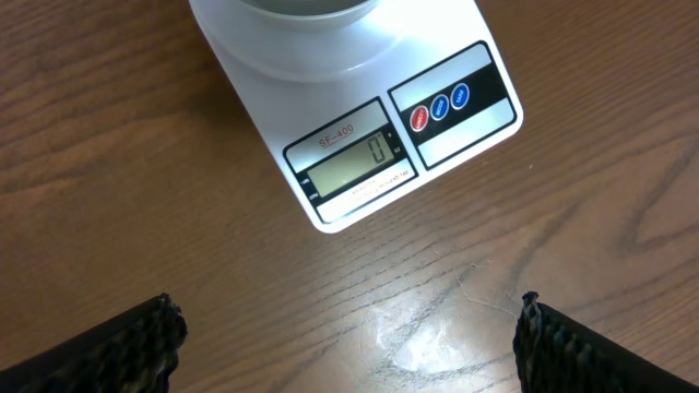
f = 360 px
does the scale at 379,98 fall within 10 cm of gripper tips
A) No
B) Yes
A)
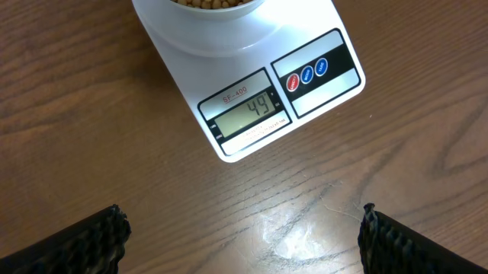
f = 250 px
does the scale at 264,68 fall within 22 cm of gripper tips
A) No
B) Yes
B)
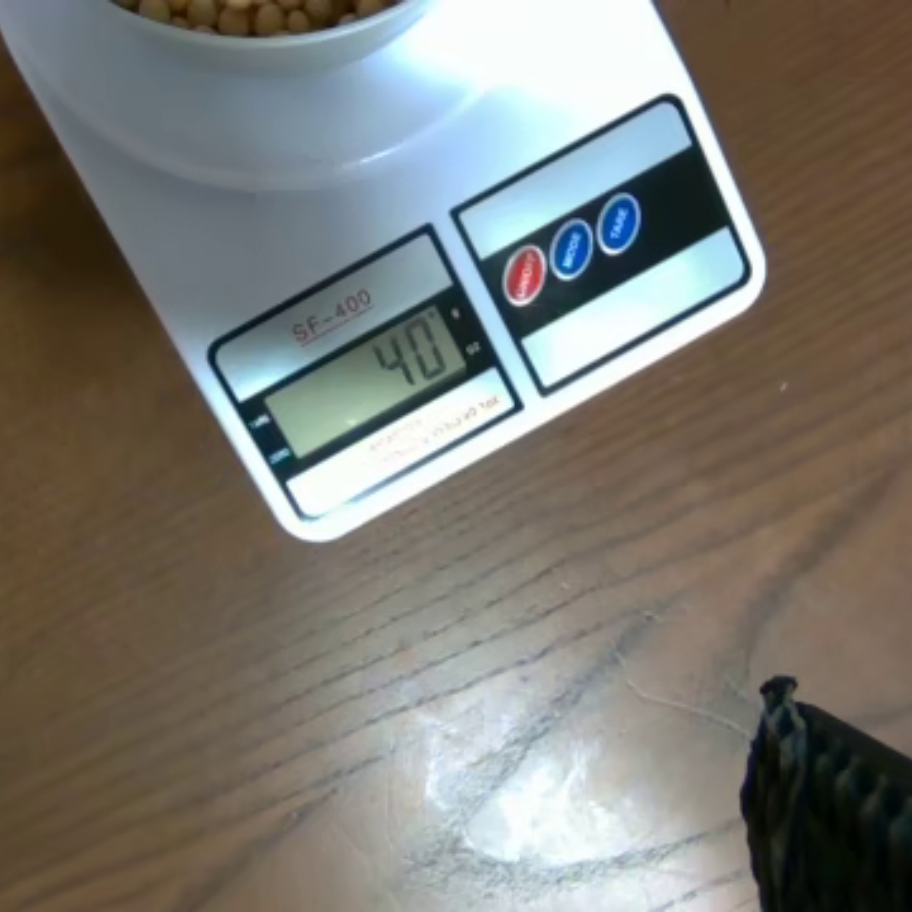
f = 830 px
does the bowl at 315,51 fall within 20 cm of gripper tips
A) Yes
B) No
A)
